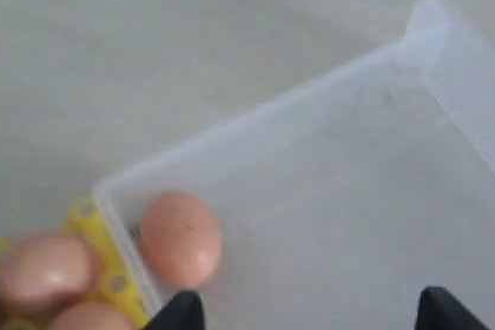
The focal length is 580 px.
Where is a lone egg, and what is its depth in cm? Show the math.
Location: (182, 237)
Opposite edges: (138, 241), (222, 241)
Span in the image = 222 - 138 = 84 px
True span ~ 4.4 cm
Distance from the camera = focal length * true span / span in the image = 580 * 4.4 / 84 = 30.4 cm
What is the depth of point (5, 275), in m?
0.270
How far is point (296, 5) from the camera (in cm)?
44.7
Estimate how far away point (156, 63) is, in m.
0.413
